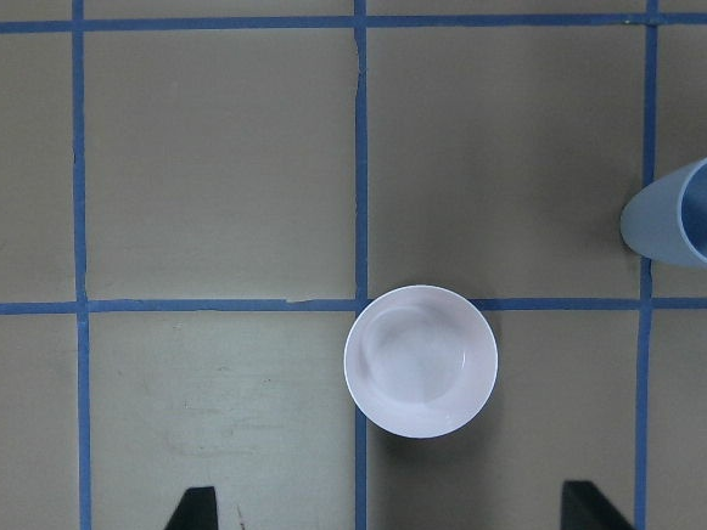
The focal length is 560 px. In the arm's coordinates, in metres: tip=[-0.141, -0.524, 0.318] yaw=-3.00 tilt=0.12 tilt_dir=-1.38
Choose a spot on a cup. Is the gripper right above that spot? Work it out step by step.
Cup: pixel (674, 221)
Where the gripper would land: (362, 366)
Gap right in the image ≈ 0.210 m
Gap up in the image ≈ 0.102 m
Image right, in the arm's axes = (cos(yaw), sin(yaw)) = (cos(-3.00), sin(-3.00)) = (-0.990, -0.141)
Image up, in the arm's axes = (-sin(yaw), cos(yaw)) = (0.141, -0.990)
Move = gap right * image right + gap up * image up = 0.210 * (-0.990, -0.141) + 0.102 * (0.141, -0.990) = (-0.194, -0.131) m
Target = tip + move = (-0.141, -0.524) + (-0.194, -0.131) = (-0.335, -0.655) m
Length of the move = sqrt((-0.194)^2 + (-0.131)^2) = 0.234 m
Lined up (within 0.02 m)? 0.234 >= 0.02, so no
